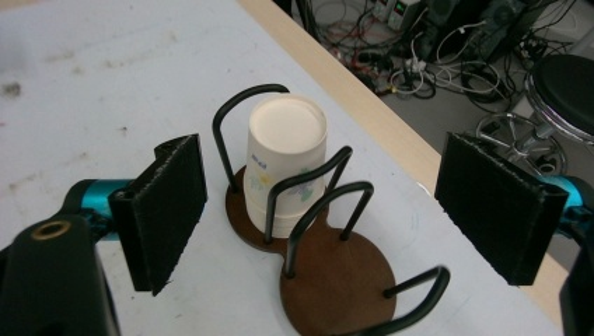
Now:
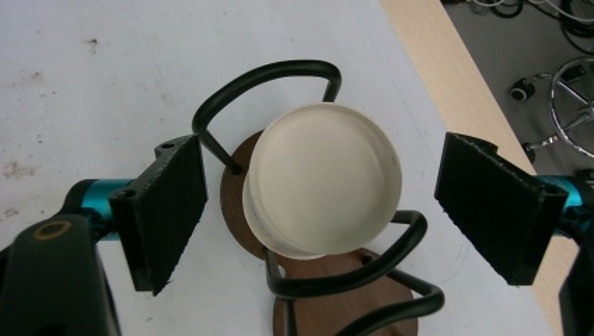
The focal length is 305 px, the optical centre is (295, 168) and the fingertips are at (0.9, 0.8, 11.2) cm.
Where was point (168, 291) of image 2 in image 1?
[192, 291]
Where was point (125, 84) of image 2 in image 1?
[148, 152]
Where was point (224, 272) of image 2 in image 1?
[236, 268]
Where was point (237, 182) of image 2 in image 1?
[237, 198]
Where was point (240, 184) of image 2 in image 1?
[240, 198]
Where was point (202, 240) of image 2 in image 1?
[215, 246]
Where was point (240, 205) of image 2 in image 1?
[242, 213]
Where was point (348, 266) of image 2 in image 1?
[333, 241]
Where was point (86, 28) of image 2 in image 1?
[118, 121]
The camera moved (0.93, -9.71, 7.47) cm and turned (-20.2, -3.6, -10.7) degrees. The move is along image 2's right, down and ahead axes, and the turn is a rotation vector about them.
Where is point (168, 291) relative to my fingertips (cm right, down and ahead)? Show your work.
Match in image 1: (192, 291)
Lens distortion: small
Corrected for the turn = (192, 291) rotated by (20.2, 3.6, 10.7) degrees = (209, 159)
Shift in y = 159 − 291 = -132 px
Pixels from centre = 159 − 168 = -9 px
Depth = (focal length × move down − pixels from centre × move ahead) / shift = (305 × (-9.71) − (-9) × 7.47) / (-132) = (-2961.55 − (-67.23)) / (-132) = -2894.32 / (-132) = 21.9 cm
Right of the camera = (x − centre x) × depth / focal length = (168 − 295) × 21.9 / 305 = -9.1 cm
Down from the camera = (y − centre y) × depth / focal length = (291 − 168) × 21.9 / 305 = 8.8 cm
From the fingertips = (right, down, depth) − fingertips = (-9.1, 8.8, 21.9) − (0.9, 0.8, 11.2) = (-10.0, 8.0, 10.7) cm
If I closed now, would that point be between the fingertips? no
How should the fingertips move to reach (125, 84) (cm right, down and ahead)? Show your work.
Match in image 1: (148, 152)
Lens distortion: small
Corrected for the turn = (148, 152) rotated by (20.2, 3.6, 10.7) degrees = (174, 11)
Shift in y = 11 − 84 = -73 px
Pixels from centre = 11 − 168 = -157 px
Depth = (focal length × move down − pixels from centre × move ahead) / shift = (305 × (-9.71) − (-157) × 7.47) / (-73) = (-2961.55 − (-1172.79)) / (-73) = -1788.76 / (-73) = 24.5 cm
Right of the camera ≈ -13.8 cm
Down from the camera ≈ -6.8 cm
From the fingertips = (right, down, depth) − fingertips = (-13.8, -6.8, 24.5) − (0.9, 0.8, 11.2) = (-14.7, -7.6, 13.3) cm
If I closed now, would that point be between the fingertips? no
